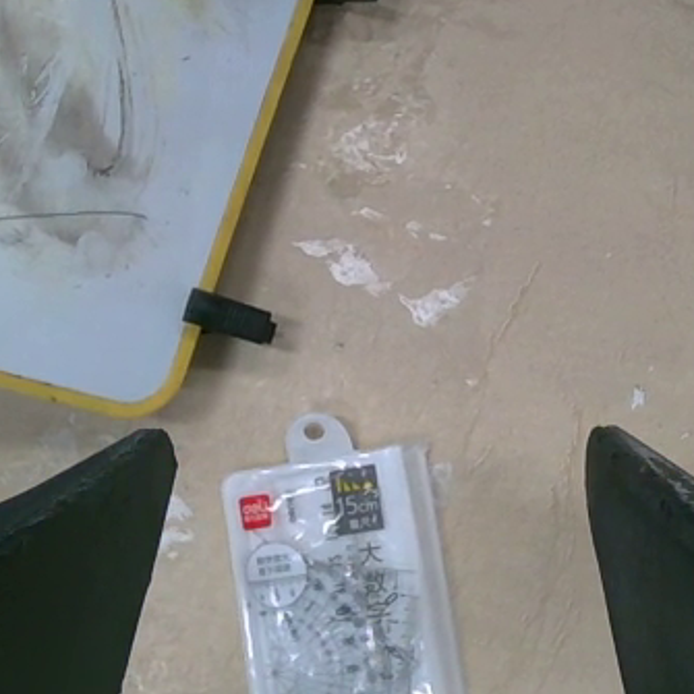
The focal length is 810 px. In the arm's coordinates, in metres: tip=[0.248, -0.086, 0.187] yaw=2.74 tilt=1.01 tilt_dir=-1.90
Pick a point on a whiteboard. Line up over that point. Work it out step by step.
Whiteboard: pixel (25, 19)
Where the gripper would land: (439, 452)
Offset right in the image ≈ -0.136 m
Offset up in the image ≈ 0.144 m
Image right, in the arm's axes = (cos(yaw), sin(yaw)) = (cos(2.74), sin(2.74)) = (-0.920, 0.391)
Image up, in the arm's axes = (-sin(yaw), cos(yaw)) = (-0.391, -0.920)
Move = offset right × image right + offset up × image up = -0.136 × (-0.920, 0.391) + 0.144 × (-0.391, -0.920) = (0.069, -0.186) m
Goal = tip + move = (0.248, -0.086) + (0.069, -0.186) = (0.317, -0.272) m
Length of the move = √(0.069² + (-0.186)²) = 0.198 m
Lined up already (within 0.02 m)? 0.198 ≥ 0.02, so no
